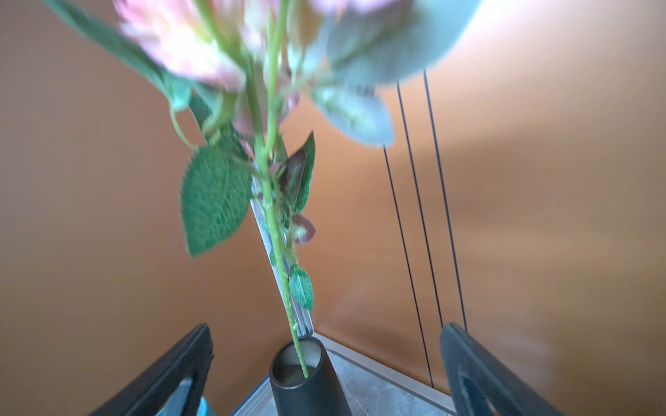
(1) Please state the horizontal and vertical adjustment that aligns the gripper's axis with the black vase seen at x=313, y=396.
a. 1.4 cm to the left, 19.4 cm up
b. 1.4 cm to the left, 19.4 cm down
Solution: b.
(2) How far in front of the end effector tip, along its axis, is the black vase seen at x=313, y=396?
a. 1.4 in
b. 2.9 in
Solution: b.
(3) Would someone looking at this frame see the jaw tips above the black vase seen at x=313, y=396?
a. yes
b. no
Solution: a.
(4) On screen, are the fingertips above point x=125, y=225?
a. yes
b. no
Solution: b.
